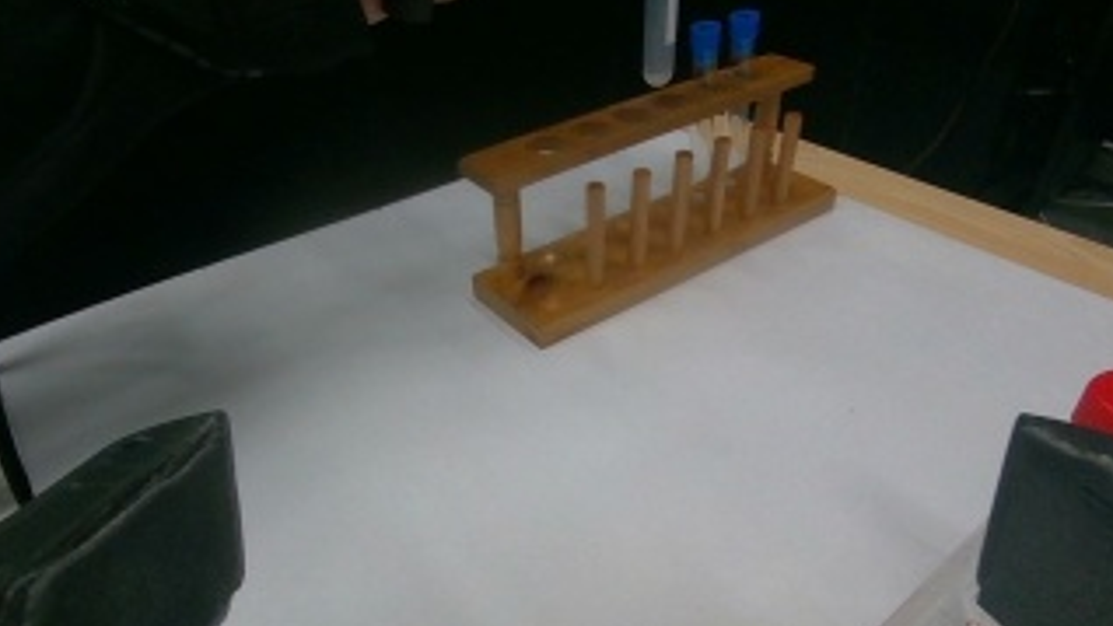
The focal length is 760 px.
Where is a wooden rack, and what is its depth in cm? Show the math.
Position in the image: (554, 285)
Edge pixels: (618, 107), (676, 280)
Apparent size = √((676 - 618)² + (280 - 107)²) = 182 px
True size ≈ 10.1 cm
Distance from the camera = focal length × true size / apparent size = 760 × 10.1 / 182 = 42.2 cm
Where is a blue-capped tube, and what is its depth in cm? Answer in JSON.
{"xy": [747, 19], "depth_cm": 42.7}
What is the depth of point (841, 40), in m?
1.422
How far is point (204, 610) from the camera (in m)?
0.078
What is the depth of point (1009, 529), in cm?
8.3
